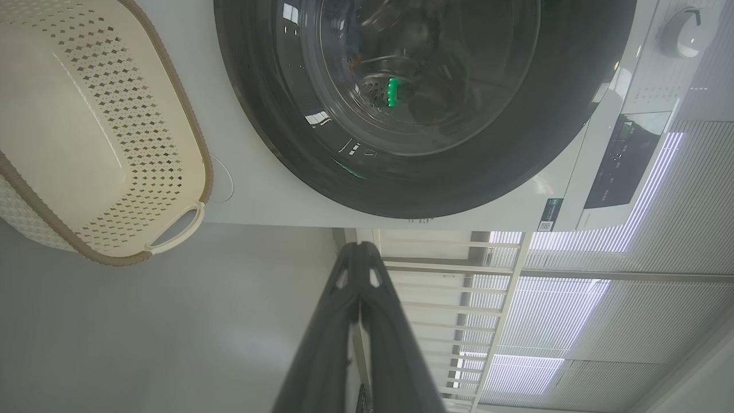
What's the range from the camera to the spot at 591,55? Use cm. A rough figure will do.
28 cm.

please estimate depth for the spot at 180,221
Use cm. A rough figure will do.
41 cm.

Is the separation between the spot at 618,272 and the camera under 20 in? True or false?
False.

